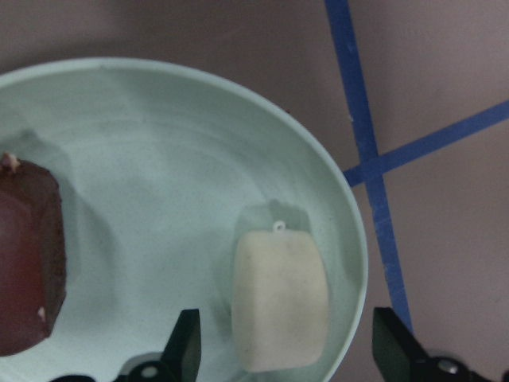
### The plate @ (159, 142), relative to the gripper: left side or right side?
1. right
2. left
2

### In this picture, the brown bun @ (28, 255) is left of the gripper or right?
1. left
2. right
1

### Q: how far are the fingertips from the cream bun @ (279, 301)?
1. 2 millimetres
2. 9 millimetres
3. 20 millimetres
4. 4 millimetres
3

